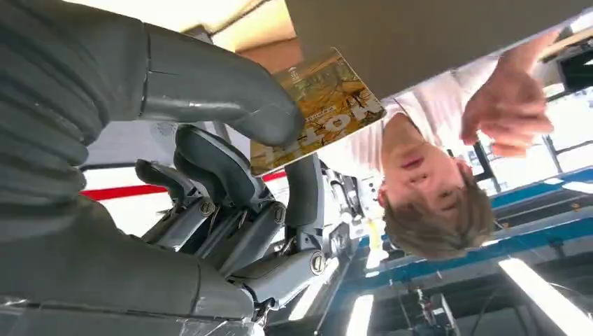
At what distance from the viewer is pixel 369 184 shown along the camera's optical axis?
209.8cm

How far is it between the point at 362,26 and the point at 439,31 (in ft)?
0.26

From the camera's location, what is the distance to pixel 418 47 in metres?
0.29

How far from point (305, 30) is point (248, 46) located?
270 millimetres

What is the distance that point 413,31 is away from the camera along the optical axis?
0.30 meters

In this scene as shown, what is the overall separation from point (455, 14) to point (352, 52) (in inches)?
4.00

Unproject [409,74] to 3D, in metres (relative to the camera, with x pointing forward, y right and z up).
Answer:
(0.292, 0.109, 0.093)

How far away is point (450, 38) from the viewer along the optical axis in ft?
0.93

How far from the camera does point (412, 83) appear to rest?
0.29m

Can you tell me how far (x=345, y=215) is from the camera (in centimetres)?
227.2

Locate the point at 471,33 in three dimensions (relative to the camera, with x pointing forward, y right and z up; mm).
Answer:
(276, 161, 126)

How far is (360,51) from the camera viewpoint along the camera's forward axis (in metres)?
0.32

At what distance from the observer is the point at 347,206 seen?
225.4 cm

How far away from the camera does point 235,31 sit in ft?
1.75

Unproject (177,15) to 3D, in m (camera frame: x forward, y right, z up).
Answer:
(0.445, -0.178, 0.229)
